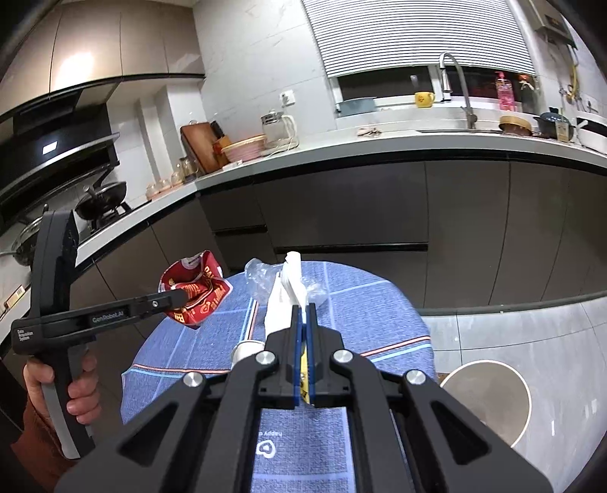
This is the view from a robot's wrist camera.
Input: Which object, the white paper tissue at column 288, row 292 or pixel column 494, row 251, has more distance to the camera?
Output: pixel column 494, row 251
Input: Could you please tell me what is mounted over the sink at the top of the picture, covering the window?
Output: A window blind
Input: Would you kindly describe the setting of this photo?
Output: It is a kitchen with dark lower cabinets, a pale countertop and a shiny grey tiled floor.
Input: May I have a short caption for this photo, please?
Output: Gripper tidying a cloth-covered kitchen table
